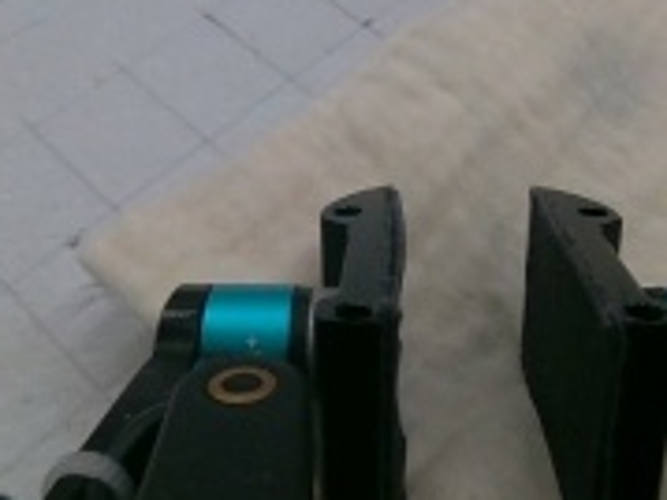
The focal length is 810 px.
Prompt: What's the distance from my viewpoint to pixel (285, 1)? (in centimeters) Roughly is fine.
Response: approx. 16 cm

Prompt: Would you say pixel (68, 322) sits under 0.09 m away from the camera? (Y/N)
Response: N

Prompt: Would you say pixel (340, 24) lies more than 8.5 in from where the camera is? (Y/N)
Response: N

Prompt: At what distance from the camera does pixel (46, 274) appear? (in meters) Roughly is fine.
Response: approx. 0.13 m

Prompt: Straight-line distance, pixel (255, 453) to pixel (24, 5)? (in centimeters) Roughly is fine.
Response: approx. 13 cm

